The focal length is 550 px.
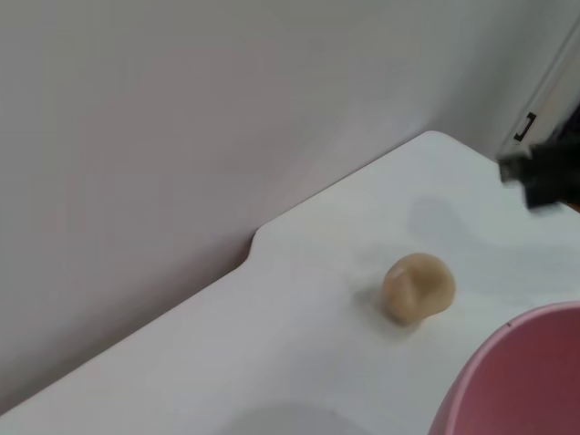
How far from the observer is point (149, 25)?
283 mm

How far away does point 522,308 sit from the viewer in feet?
1.74

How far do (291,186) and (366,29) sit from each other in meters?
0.15

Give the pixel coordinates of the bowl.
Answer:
[523,378]

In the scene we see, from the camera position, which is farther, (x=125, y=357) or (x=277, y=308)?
(x=277, y=308)

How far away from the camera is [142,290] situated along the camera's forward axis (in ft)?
1.39

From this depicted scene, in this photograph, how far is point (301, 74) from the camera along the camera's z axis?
42.6 cm

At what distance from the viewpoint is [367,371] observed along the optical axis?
0.43 metres

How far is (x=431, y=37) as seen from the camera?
1.941 feet

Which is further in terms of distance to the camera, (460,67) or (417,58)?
(460,67)

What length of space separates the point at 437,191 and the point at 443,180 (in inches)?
1.33

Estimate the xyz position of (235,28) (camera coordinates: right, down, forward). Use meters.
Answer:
(-0.033, -0.113, 0.336)

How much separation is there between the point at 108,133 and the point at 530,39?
0.85 meters

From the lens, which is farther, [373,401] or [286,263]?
[286,263]

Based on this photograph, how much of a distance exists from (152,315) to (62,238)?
0.495ft

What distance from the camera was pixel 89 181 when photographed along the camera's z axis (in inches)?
12.32

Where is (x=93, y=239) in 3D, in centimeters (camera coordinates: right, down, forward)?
(-12.2, 1.4, 34.6)

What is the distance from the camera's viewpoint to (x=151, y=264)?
1.359 ft
